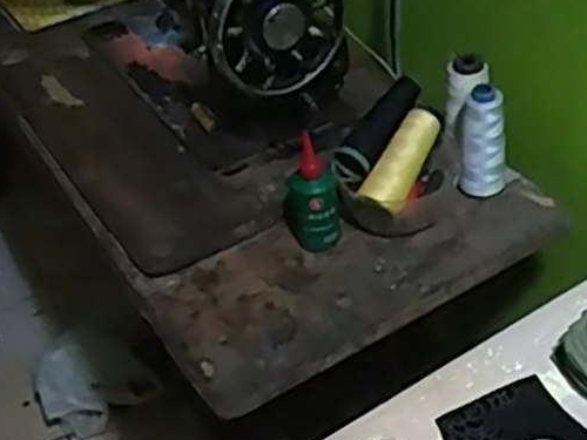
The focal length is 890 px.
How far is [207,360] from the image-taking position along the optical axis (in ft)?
2.481

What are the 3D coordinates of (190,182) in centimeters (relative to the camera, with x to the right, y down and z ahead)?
(-10.4, -3.8, 92.8)

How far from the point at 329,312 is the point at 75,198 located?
1.164 feet

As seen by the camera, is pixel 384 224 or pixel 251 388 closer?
pixel 251 388

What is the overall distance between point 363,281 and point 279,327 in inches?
3.59

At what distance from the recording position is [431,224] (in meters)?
0.845

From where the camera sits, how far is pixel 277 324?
78.0 centimetres

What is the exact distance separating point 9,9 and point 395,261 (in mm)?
725

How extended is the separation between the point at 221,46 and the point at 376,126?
161 mm

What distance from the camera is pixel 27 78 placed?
114.4 cm

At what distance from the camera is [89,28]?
3.901 ft

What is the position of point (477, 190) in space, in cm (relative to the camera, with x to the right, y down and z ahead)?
(18.2, -2.9, 86.7)

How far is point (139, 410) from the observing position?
1.568 meters

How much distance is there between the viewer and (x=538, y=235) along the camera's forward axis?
81.8 centimetres

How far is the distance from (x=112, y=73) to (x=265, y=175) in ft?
1.006

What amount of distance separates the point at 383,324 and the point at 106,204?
358 millimetres

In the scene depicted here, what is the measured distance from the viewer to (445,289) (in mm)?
790

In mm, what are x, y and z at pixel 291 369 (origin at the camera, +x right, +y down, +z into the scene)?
(-1, 125, 746)

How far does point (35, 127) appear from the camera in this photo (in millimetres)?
1110
